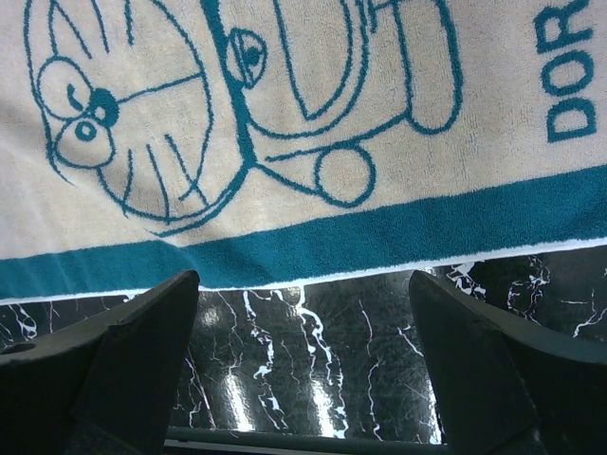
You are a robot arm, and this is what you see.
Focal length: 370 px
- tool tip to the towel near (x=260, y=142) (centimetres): 15.4
